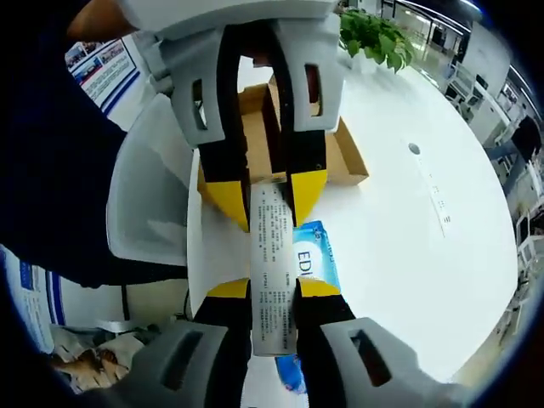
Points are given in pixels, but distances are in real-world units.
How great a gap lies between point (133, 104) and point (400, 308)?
227.3 cm

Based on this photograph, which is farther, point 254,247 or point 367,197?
point 367,197

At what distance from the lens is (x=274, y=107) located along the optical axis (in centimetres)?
34.4

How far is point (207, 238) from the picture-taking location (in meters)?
0.33

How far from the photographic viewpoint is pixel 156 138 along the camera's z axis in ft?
1.20

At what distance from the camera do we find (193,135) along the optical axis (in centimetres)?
8.4

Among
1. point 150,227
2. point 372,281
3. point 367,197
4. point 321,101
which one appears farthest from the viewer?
point 367,197

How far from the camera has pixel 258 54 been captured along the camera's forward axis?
0.08m

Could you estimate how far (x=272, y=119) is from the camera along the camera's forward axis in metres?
0.39

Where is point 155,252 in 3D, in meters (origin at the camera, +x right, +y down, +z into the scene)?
(-0.217, 0.096, 0.269)

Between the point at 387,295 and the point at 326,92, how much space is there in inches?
13.31

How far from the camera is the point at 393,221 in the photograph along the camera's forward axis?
30.1cm

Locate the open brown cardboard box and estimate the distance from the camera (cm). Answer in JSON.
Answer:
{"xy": [339, 153], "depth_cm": 36.2}

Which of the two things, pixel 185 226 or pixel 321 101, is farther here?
pixel 185 226

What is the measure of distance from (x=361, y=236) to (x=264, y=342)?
27.5 cm

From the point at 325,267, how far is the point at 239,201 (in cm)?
20.2

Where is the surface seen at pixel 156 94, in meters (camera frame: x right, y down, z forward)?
(-0.327, -0.300, 0.361)

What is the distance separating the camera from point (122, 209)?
24.5 centimetres
